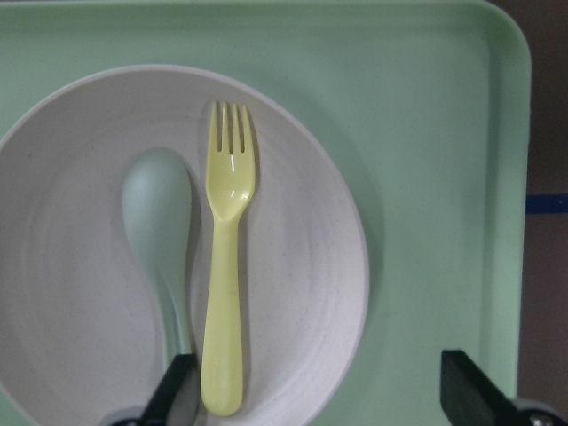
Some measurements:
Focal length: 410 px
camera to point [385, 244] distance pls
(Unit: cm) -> about 22.0 centimetres
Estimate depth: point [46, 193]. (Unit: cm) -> about 21.3 centimetres
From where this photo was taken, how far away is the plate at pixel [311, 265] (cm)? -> about 21.7 centimetres
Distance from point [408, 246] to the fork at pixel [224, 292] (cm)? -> about 10.0 centimetres
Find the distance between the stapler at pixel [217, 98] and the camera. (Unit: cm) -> not in view
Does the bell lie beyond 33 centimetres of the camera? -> not in frame
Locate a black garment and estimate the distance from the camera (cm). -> no black garment in this image
